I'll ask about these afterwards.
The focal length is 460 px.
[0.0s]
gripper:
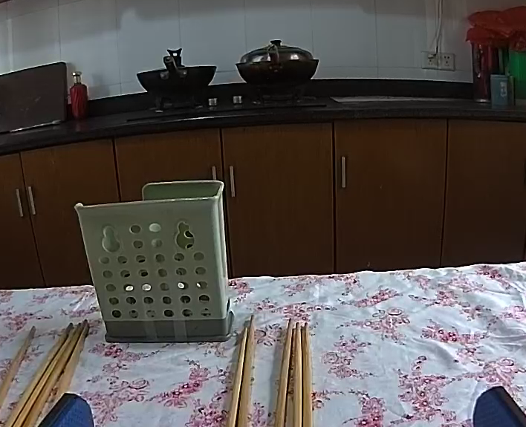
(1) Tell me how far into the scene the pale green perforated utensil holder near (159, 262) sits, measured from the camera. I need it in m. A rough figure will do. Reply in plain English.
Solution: 0.4 meters from the camera.
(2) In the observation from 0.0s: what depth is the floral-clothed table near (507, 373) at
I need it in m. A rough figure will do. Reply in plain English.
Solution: Roughly 0.3 meters.
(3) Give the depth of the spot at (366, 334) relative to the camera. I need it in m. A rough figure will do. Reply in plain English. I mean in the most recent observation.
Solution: Somewhere near 0.4 meters.
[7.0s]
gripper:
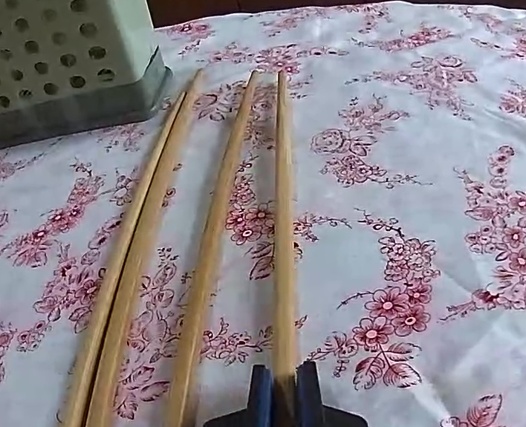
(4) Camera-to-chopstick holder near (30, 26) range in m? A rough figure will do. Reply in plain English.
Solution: Depth: 0.2 meters.
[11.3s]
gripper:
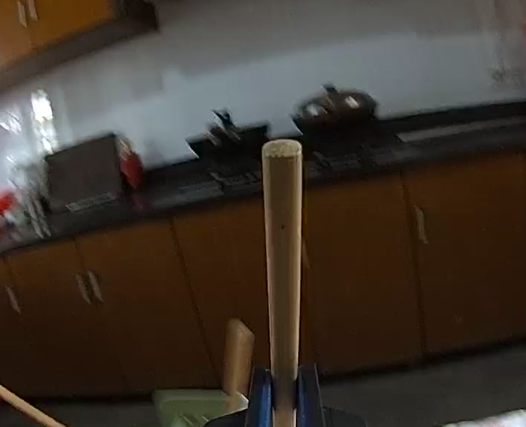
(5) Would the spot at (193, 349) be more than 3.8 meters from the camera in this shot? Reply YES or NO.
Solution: NO
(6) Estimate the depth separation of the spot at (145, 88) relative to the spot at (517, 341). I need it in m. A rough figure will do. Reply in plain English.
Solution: I'd say 0.5 meters.
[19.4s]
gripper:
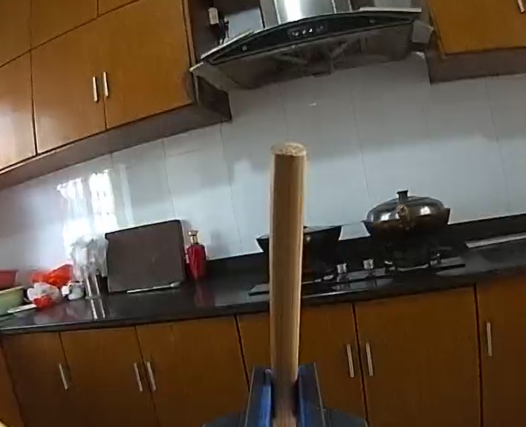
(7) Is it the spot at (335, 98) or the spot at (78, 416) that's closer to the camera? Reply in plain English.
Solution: The spot at (78, 416) is closer to the camera.
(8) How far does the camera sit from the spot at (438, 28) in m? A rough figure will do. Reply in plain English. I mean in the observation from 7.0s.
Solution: Estimated at 0.3 meters.
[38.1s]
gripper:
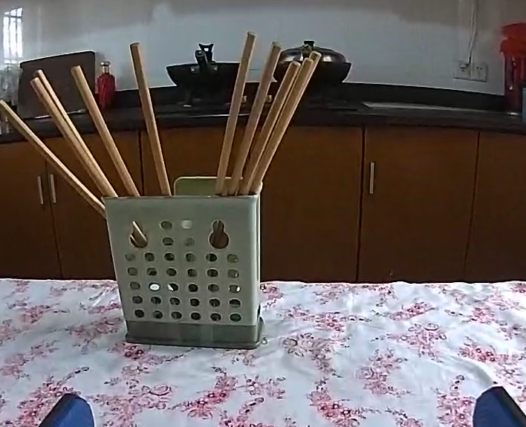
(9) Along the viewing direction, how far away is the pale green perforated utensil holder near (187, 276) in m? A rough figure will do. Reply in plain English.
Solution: Maybe 0.4 meters.
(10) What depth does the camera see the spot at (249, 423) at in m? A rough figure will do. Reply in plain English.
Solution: Its depth is about 0.3 meters.
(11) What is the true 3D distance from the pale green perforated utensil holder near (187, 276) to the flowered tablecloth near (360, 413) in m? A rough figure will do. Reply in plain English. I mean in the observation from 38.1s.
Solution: About 0.2 meters.
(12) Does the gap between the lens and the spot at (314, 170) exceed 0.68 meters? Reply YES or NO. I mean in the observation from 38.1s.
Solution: YES
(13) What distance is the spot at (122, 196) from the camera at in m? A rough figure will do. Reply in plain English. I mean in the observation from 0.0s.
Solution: I'd say 1.6 meters.
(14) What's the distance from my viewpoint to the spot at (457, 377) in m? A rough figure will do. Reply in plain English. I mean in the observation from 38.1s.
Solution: Looks like 0.3 meters.
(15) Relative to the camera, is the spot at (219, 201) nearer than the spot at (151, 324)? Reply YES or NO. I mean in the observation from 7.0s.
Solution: NO
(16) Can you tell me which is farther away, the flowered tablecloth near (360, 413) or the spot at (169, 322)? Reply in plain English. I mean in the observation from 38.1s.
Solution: The more distant is the spot at (169, 322).
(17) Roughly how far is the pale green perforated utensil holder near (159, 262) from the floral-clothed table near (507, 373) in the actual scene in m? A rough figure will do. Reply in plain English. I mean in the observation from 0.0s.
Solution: Around 0.3 meters.
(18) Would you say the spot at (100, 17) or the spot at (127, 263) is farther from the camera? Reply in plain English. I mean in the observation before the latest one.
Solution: I'd go with the spot at (127, 263).
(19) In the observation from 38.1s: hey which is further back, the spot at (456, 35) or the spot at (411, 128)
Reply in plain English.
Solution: I'd go with the spot at (456, 35).
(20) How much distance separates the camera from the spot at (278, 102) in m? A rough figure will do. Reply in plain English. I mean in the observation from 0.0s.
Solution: Close to 1.7 meters.
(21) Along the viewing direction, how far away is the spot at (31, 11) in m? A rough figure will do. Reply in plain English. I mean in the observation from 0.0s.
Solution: Somewhere near 1.9 meters.
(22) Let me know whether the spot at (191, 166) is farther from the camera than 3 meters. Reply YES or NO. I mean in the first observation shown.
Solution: NO
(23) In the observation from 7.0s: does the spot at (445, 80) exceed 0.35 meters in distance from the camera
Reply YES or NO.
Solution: NO
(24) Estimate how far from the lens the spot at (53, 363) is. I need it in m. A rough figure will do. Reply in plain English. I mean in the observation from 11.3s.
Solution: That's 1.7 meters.
